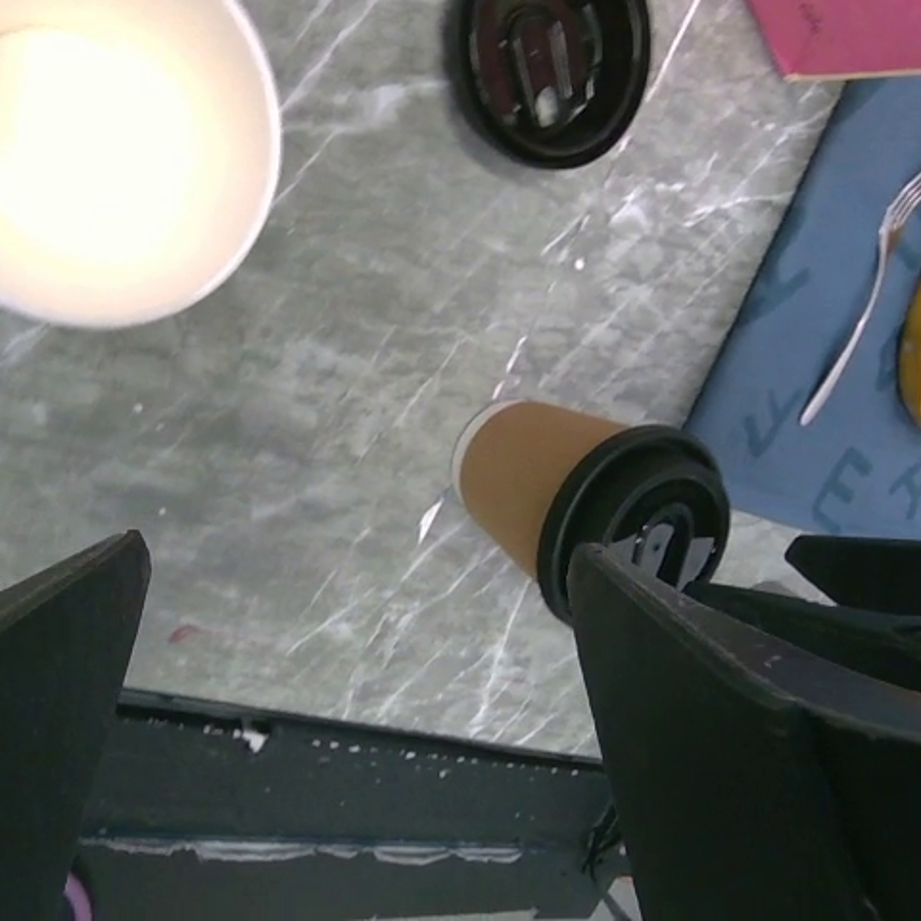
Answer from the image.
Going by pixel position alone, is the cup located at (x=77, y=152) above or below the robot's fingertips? Above
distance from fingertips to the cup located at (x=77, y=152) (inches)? Approx. 7.1in
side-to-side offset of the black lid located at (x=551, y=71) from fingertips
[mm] Right: 71mm
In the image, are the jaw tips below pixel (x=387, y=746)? No
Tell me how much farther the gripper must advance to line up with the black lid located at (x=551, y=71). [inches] Approx. 9.3in
